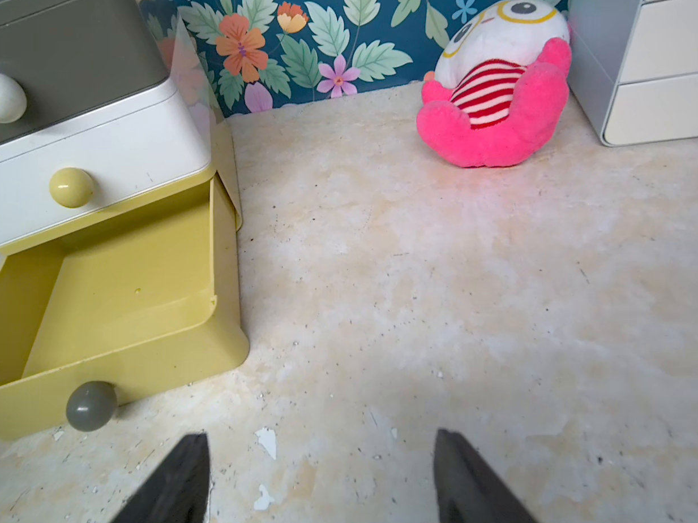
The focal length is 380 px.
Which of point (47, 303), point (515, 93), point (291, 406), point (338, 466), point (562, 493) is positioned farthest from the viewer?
point (47, 303)

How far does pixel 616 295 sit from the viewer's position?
0.264m

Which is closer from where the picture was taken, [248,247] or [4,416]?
[4,416]

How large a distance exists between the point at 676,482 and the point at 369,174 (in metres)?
0.289

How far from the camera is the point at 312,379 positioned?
26.0 cm

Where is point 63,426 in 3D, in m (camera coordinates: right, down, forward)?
(-0.213, 0.114, 0.268)

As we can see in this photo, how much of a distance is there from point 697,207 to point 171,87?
38.5cm

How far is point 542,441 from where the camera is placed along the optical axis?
21.8 centimetres

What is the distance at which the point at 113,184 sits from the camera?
28.6 cm

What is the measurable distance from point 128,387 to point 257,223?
0.176 metres

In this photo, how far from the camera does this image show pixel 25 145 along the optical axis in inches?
9.70

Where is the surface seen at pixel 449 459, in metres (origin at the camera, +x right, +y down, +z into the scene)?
(0.022, 0.041, 0.091)

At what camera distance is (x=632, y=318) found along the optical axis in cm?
25.2

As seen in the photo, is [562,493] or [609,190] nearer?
[562,493]

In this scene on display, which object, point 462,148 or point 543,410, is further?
point 462,148

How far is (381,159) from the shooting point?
1.301 feet

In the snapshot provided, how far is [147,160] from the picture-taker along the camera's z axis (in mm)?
282

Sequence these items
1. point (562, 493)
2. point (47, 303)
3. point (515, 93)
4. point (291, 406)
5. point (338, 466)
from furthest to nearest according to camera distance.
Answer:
point (47, 303) > point (515, 93) > point (291, 406) > point (338, 466) > point (562, 493)

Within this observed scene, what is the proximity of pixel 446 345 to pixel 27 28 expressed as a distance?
31.8 centimetres

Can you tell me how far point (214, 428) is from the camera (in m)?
0.249

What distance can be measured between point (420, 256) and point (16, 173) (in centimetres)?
31.6

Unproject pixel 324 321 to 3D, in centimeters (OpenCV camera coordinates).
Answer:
(-1.9, 4.1, 28.6)

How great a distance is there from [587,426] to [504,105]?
22.2 cm
